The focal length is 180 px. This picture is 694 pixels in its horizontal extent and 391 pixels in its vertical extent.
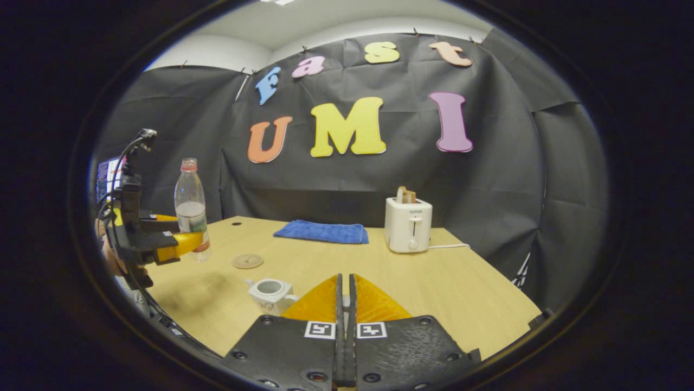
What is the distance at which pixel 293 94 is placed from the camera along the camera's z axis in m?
0.81

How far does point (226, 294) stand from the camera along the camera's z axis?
231mm

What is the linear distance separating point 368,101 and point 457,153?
18.38 inches

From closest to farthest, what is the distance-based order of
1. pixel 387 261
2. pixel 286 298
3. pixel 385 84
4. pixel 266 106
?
1. pixel 286 298
2. pixel 387 261
3. pixel 385 84
4. pixel 266 106

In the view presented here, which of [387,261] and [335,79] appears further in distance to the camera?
[335,79]

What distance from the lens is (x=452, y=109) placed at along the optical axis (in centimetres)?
49.9

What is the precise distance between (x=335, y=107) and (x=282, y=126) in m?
0.32

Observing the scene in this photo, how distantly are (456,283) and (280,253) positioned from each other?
1.598 ft

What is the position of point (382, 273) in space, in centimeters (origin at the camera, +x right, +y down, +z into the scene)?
(8.2, 20.2, 37.9)

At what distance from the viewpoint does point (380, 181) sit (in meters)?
0.70

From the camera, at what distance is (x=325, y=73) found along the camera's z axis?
0.73m

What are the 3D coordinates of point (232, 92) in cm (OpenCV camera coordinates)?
(-96.2, -100.6, 89.2)

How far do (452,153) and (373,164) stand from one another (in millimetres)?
333

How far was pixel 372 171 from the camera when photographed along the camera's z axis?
70.4 cm

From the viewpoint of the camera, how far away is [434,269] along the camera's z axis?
366 mm

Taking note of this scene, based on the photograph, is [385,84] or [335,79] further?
[335,79]

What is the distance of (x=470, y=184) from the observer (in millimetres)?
564

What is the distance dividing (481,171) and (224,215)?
1448 mm

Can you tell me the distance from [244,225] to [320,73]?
3.433 feet

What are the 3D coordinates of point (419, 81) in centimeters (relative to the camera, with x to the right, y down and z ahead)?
(32.3, -61.2, 55.8)

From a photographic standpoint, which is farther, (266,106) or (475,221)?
(266,106)

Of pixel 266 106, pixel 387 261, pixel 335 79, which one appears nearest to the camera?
pixel 387 261

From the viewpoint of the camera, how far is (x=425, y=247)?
47.1 centimetres
